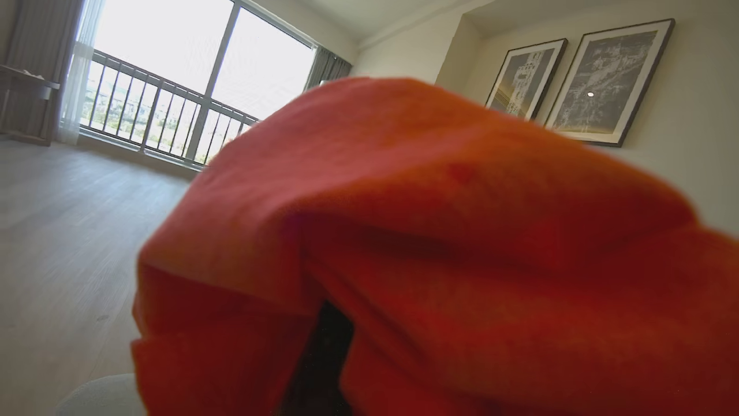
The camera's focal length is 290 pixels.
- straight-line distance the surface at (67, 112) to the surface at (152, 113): 0.62 m.
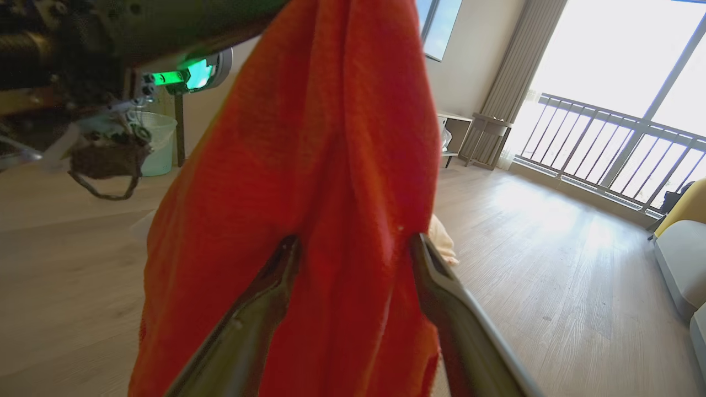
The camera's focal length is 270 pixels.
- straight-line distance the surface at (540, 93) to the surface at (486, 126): 0.65 m.
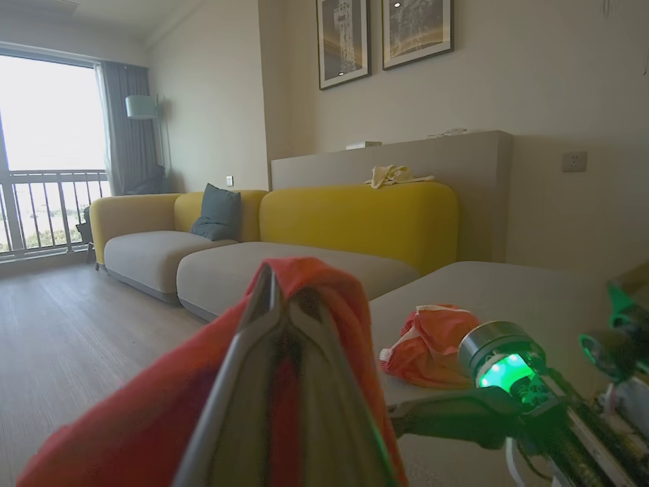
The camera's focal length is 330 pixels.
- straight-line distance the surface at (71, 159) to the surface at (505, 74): 3.26 m.
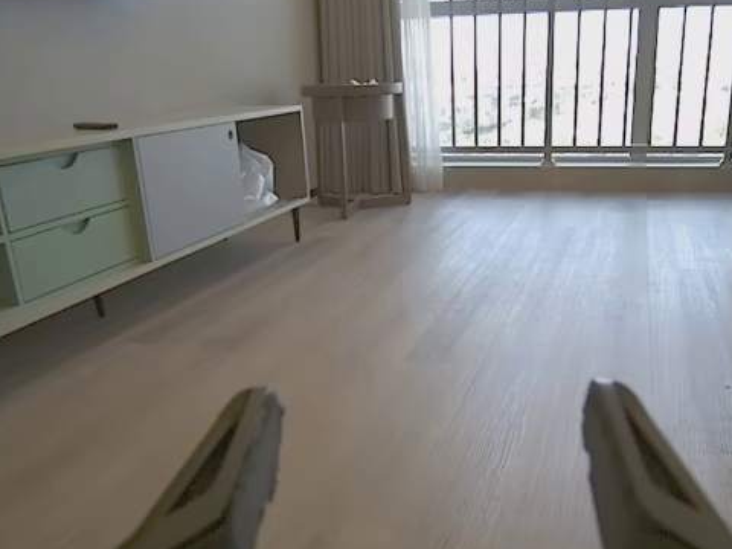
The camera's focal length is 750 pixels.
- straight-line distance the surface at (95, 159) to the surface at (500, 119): 2.08 m.
